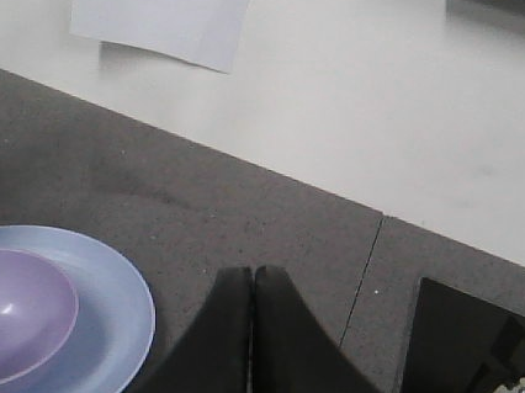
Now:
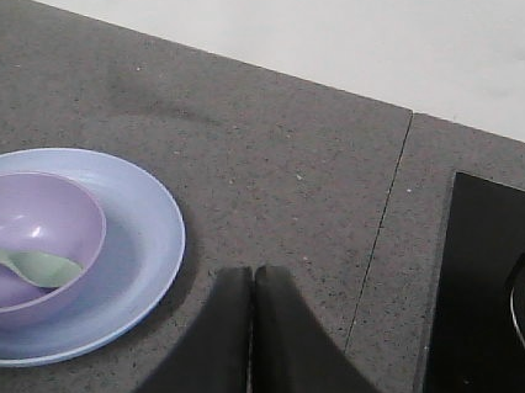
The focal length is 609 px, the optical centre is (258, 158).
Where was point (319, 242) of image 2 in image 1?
hidden
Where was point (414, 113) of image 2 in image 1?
[385, 216]
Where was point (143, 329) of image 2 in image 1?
out of view
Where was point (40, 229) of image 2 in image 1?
[11, 307]
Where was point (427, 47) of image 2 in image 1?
[398, 155]
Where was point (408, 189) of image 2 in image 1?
[375, 290]
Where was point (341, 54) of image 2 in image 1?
[319, 154]
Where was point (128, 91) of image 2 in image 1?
[111, 173]
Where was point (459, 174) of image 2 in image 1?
[424, 279]
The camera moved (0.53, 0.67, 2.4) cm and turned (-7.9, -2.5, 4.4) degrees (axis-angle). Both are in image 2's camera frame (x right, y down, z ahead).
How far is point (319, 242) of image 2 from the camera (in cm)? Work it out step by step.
Match in image 1: hidden, so can't triangulate
Depth: about 53.4 cm
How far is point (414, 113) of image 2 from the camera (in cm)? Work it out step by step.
Match in image 1: (385, 216)
Lens distortion: small
With the camera's turn undone = (385, 216) rotated by (7.9, 2.5, -4.4) degrees = (414, 121)
Disparity in y = 121 - 113 = 8 px, too small to triangulate
Depth: about 71.1 cm
